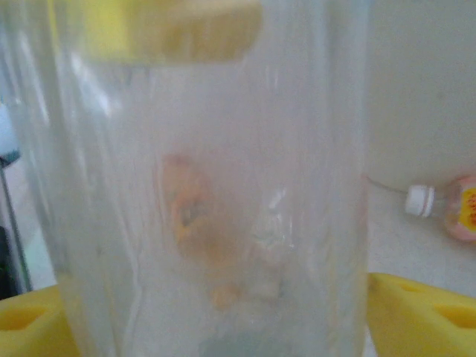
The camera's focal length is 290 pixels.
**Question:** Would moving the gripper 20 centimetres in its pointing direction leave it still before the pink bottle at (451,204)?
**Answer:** Nope

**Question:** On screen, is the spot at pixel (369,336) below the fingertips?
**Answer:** Yep

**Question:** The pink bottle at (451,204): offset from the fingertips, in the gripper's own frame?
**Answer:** Right 19.9 centimetres, down 6.7 centimetres and forward 16.3 centimetres

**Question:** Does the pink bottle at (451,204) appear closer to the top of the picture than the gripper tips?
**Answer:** Yep

